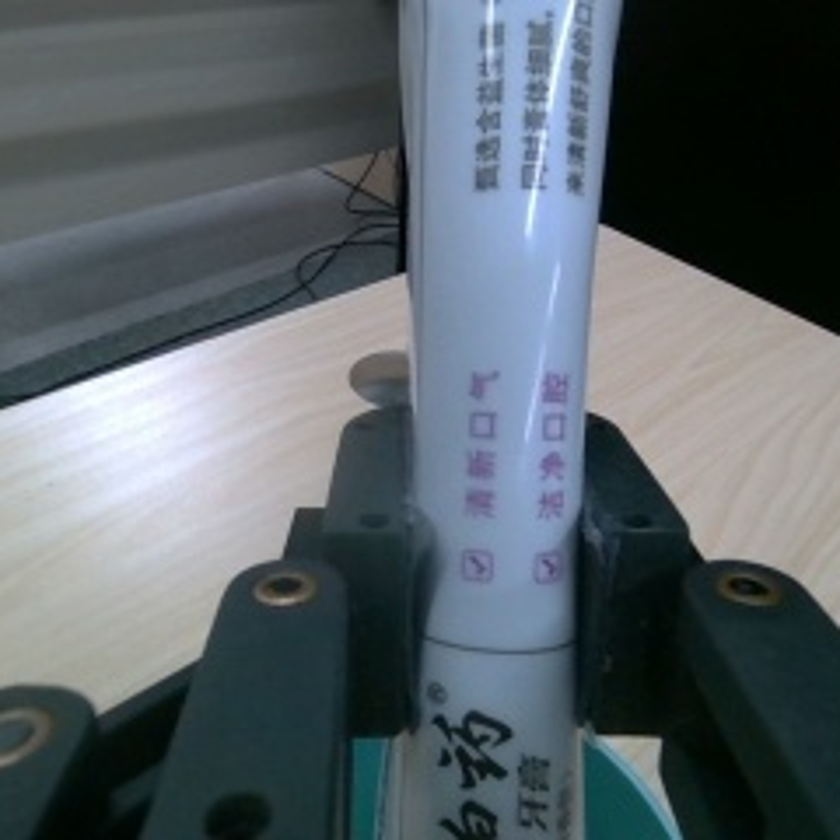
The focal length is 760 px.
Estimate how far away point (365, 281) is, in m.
1.95
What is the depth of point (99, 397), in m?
0.36
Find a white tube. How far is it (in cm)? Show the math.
Location: (509, 61)
Endpoints: (414, 418), (582, 421)
Size in pixels = √((582 - 414)² + (421 - 418)²) = 168 px
Physical size ≈ 1.8 cm
Depth = focal length × physical size / size in pixels = 760 × 1.8 / 168 = 8.1 cm
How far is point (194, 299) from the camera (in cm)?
177.3
